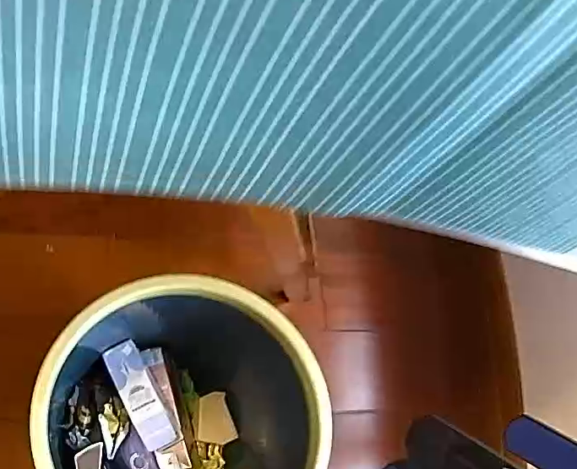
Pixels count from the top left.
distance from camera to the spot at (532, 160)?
Maybe 0.132 meters.

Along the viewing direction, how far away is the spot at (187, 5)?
Looks like 0.078 meters.

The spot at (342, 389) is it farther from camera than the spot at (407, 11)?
Yes

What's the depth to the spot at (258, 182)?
Roughly 0.134 meters.

